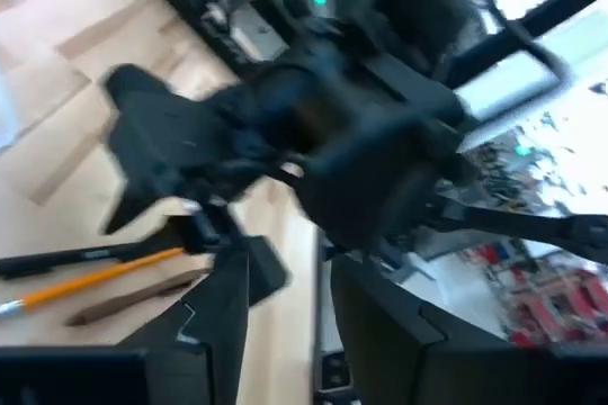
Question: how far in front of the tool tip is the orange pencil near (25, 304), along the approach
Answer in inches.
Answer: Roughly 3.7 in

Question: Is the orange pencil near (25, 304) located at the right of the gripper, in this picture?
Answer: No

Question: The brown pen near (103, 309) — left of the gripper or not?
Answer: Yes

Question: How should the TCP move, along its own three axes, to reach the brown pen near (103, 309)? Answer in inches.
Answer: 4.7 in to the left / 4.0 in down / 4.8 in forward

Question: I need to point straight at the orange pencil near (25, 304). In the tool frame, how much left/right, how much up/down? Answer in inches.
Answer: 6.1 in to the left / 3.1 in down

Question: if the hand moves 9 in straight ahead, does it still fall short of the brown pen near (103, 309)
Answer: No

